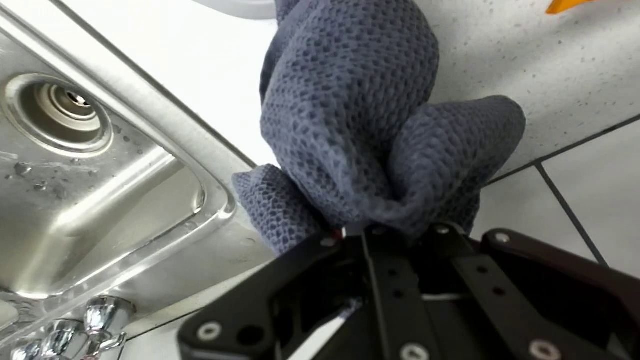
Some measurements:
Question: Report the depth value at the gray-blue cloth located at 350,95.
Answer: ~5.1in

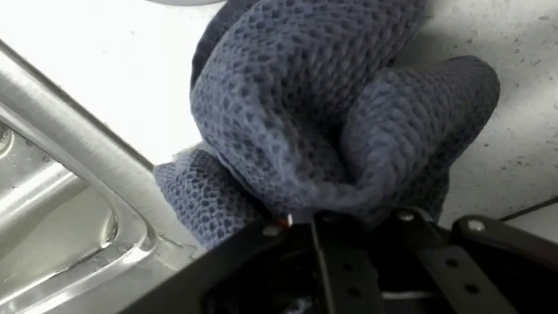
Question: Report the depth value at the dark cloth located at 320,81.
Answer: ~5.3in

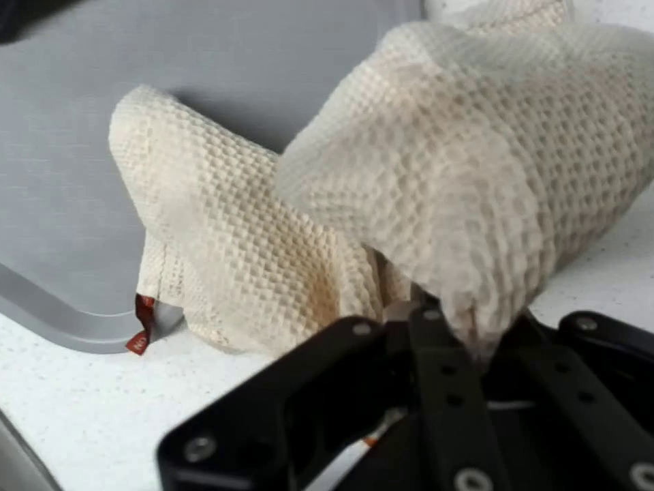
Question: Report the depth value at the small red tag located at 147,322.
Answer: ~12.8in

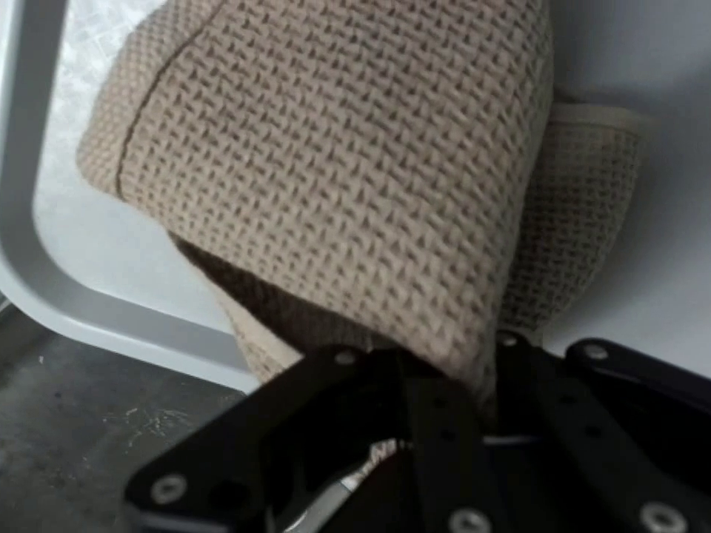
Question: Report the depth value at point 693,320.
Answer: ~10.7in

